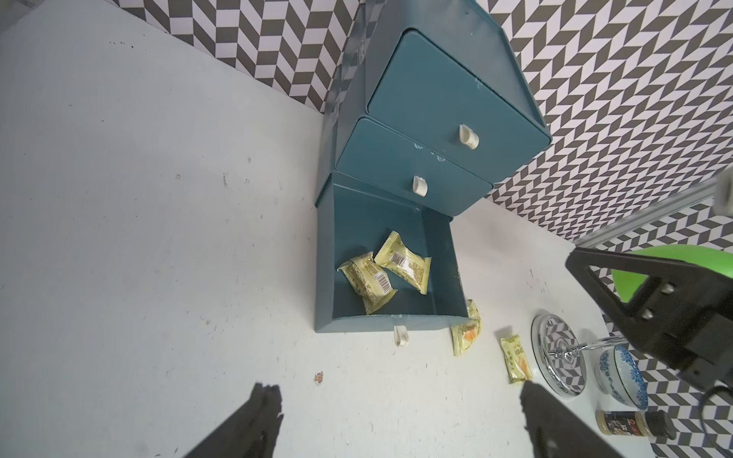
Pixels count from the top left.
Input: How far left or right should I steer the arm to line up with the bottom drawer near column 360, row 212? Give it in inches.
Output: Left: 1.4 inches
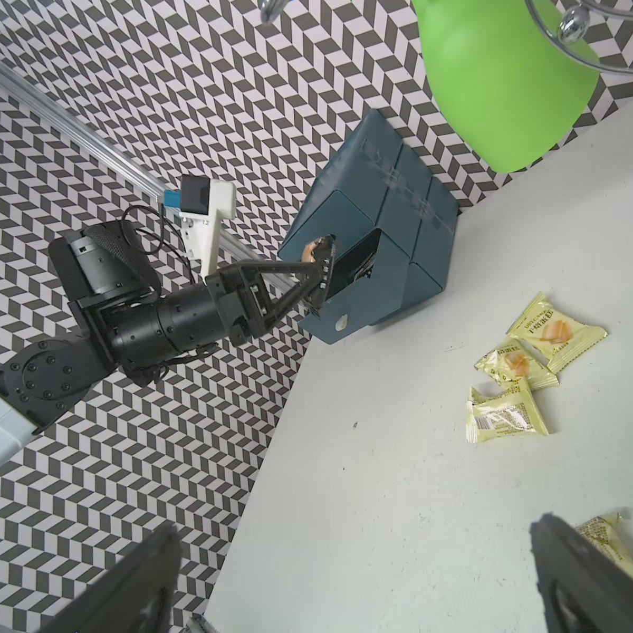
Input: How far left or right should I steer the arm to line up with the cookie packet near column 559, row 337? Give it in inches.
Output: Right: 8.2 inches
